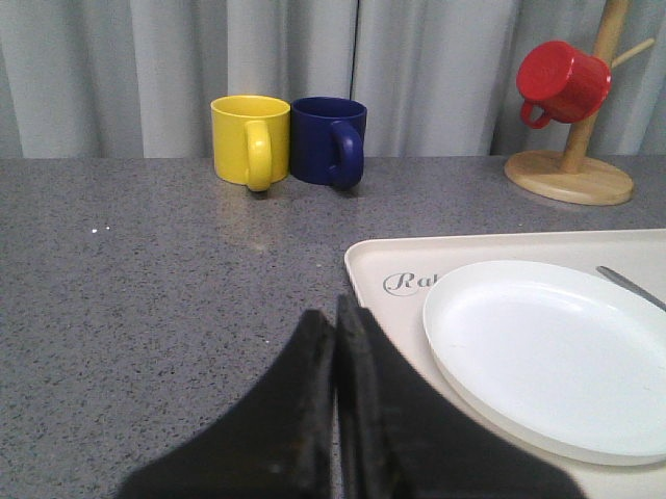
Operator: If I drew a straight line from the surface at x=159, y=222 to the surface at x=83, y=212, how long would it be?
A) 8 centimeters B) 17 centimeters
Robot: A
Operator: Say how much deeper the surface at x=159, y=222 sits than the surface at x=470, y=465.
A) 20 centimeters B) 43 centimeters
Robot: B
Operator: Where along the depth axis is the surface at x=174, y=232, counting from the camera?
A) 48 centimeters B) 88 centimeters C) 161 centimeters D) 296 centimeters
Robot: A
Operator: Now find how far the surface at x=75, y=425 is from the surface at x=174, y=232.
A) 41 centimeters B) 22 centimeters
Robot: B
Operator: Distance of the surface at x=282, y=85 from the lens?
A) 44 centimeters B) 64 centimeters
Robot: B
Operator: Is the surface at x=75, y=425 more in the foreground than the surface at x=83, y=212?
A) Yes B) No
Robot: A
